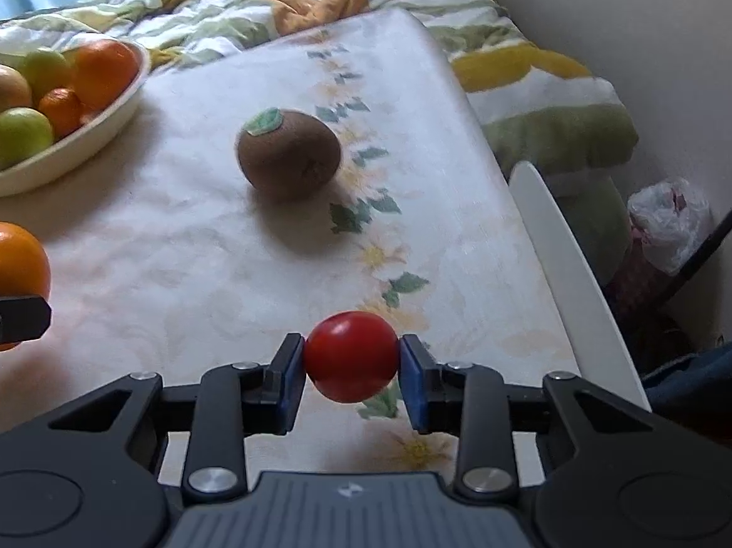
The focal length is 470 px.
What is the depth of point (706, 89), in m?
0.499
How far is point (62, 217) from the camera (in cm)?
24.4
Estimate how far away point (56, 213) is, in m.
0.247
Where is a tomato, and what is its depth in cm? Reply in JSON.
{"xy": [352, 355], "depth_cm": 12.5}
